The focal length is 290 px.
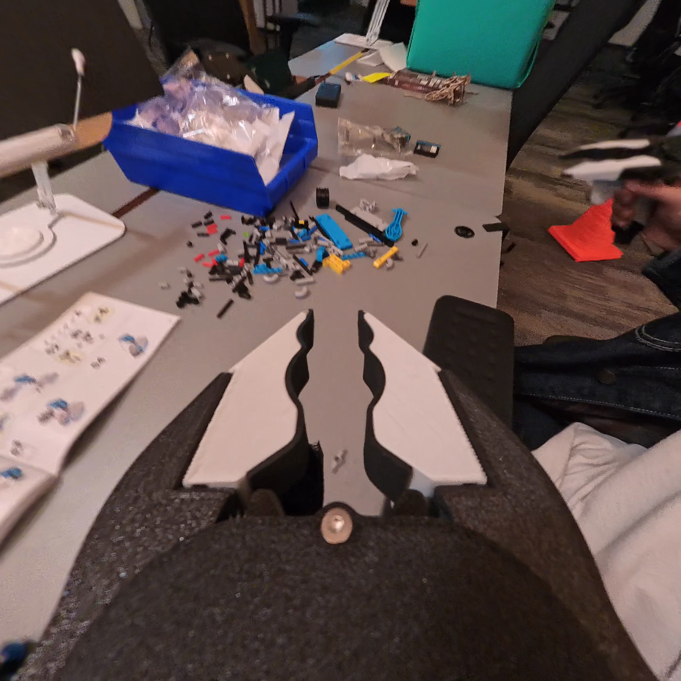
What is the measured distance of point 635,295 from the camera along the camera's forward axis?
1482 mm

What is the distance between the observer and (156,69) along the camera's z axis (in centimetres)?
260.1

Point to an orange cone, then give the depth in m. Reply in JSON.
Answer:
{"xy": [586, 236], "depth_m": 1.581}

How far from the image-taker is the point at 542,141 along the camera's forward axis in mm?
2569

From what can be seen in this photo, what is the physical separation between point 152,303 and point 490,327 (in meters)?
0.420

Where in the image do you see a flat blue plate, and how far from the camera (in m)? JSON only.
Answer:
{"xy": [333, 230], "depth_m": 0.456}

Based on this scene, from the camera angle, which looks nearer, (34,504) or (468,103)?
(34,504)

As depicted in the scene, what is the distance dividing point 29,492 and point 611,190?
0.738 m

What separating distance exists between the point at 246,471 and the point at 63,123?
0.462 meters

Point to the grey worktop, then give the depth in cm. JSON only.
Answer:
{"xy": [423, 294], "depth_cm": 40.1}

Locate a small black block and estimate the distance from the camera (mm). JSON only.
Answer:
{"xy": [427, 149], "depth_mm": 646}

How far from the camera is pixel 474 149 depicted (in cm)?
68.9

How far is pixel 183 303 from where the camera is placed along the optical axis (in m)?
0.357

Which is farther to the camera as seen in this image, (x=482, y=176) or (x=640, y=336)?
(x=482, y=176)

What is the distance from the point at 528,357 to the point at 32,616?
20.34 inches

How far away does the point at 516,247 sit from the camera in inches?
64.11

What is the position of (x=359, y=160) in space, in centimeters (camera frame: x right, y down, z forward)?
(3.7, -35.6, 56.4)

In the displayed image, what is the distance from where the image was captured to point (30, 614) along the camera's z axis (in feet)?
0.651

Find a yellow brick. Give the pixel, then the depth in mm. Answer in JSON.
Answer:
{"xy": [337, 263], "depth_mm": 413}

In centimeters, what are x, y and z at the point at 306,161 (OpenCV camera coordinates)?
(-6.1, -32.2, 51.5)

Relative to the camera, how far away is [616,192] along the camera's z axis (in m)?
0.412

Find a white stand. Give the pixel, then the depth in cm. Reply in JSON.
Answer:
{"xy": [55, 236], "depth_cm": 40.6}
